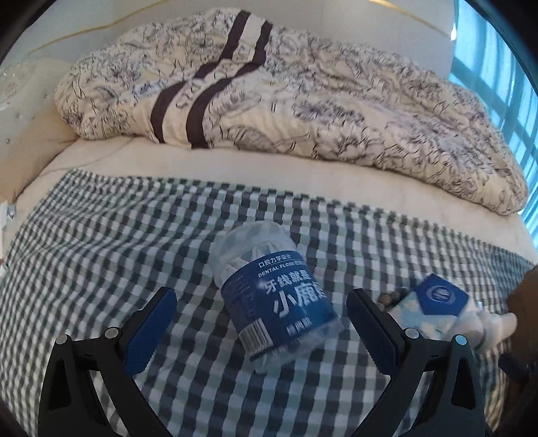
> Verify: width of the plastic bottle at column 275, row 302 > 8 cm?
No
